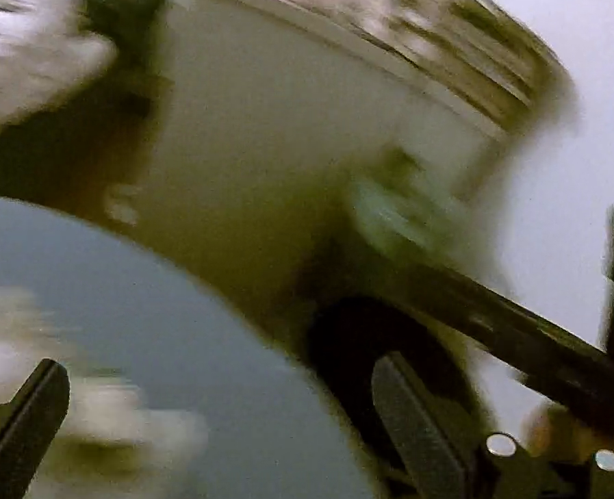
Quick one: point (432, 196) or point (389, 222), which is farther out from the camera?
point (432, 196)
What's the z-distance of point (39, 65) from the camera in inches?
around 27.6 inches
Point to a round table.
(162, 313)
